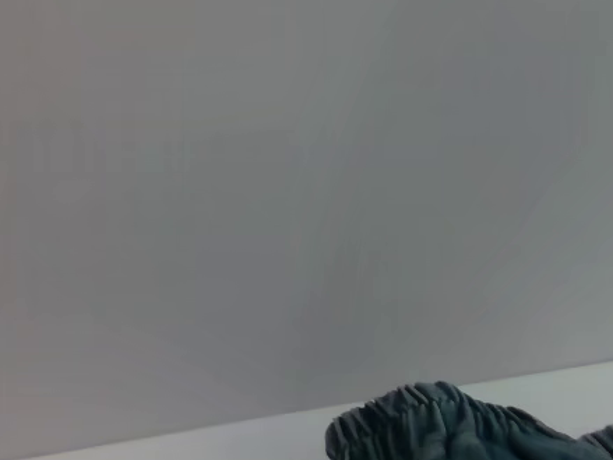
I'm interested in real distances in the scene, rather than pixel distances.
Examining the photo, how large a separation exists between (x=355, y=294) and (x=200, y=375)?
0.092m

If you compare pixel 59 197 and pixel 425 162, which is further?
pixel 425 162

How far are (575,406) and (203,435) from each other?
9.88 inches

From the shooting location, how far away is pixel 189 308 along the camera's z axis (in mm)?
404

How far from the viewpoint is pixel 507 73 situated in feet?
1.394

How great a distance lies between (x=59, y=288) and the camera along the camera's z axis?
0.364 metres

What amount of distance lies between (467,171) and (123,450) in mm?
226

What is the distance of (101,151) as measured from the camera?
341 millimetres

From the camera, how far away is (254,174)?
0.383 meters

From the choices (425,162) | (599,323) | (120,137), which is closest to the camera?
(120,137)

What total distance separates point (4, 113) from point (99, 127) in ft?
0.121

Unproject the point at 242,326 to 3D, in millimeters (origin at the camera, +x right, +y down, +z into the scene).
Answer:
(-32, 48, 426)

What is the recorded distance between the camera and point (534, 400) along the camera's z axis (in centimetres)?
55.3

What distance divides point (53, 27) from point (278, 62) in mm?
96

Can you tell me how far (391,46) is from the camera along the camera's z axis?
0.384 metres

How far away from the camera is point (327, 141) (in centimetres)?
39.4

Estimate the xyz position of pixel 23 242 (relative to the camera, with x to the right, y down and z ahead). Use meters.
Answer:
(-0.115, 0.005, 0.344)

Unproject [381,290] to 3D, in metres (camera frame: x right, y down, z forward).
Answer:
(0.041, 0.032, 0.461)

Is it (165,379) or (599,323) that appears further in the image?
(599,323)

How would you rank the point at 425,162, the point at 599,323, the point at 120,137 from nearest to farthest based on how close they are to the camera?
the point at 120,137 → the point at 425,162 → the point at 599,323

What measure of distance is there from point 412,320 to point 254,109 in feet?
0.585

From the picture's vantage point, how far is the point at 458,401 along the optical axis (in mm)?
407
